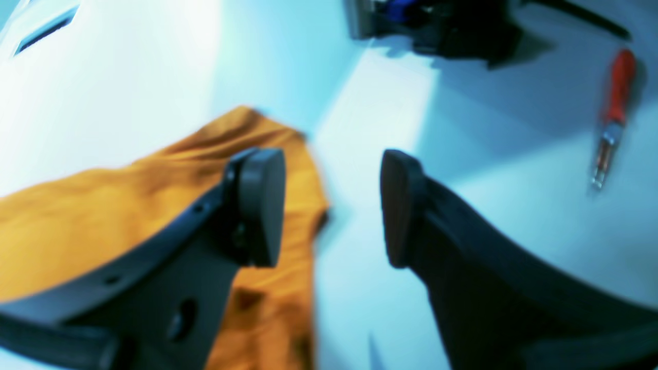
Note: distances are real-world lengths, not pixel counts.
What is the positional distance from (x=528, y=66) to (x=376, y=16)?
14.8 centimetres

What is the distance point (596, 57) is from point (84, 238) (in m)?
0.510

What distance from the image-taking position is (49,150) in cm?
33.7

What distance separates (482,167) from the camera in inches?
8.89

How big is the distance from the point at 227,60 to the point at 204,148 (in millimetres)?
109

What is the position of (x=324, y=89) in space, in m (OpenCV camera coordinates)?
(-0.005, -0.096, 0.282)

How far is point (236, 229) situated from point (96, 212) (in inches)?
11.65

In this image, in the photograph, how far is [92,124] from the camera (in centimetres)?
33.5

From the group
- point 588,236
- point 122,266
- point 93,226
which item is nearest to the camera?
point 122,266

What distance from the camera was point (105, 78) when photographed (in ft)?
1.171

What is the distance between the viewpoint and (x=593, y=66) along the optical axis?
236 millimetres

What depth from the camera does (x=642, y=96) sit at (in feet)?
0.722

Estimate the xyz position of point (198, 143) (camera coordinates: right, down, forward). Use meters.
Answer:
(-0.137, -0.044, 0.293)

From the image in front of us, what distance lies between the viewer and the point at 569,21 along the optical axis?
0.828ft

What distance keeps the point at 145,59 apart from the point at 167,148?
143mm

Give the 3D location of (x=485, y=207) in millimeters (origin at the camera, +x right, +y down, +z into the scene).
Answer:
(119, 17, 216)

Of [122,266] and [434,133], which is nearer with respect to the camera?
[122,266]

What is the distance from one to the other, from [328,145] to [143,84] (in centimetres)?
25.3

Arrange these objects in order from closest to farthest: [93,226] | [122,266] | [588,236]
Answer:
[122,266] → [588,236] → [93,226]

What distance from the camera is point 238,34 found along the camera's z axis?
1.087 ft

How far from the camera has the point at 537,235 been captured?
0.202m

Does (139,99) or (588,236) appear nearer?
(588,236)

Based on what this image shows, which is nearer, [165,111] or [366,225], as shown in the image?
[366,225]
